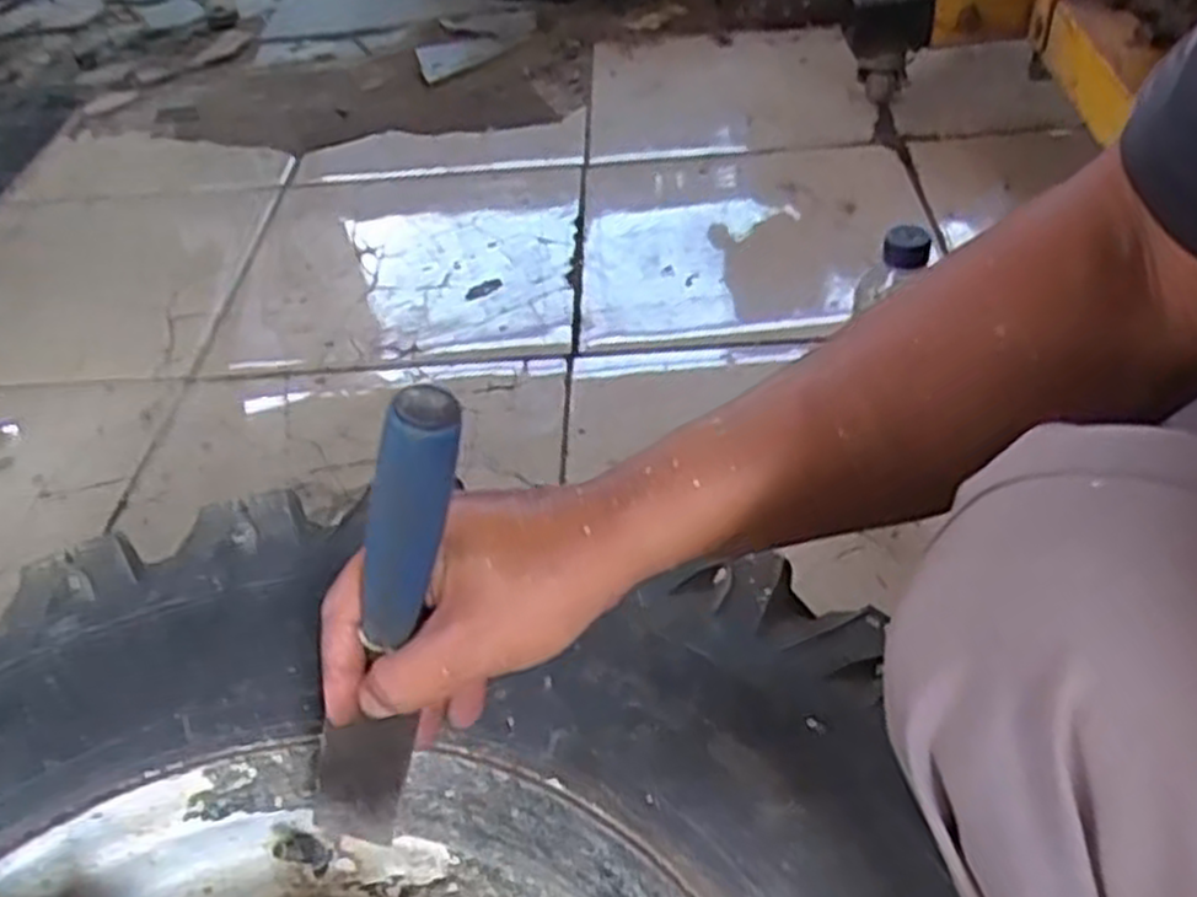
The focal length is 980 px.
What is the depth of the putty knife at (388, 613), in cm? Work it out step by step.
Edge pixels: (437, 385), (351, 834)
Real span parallel to the image plane ≈ 17.2 cm
Span in the image = sqrt((437 - 351)^2 + (834 - 385)^2) = 457 px
Depth = focal length * real span / span in the image = 980 * 17.2 / 457 = 36.9 cm
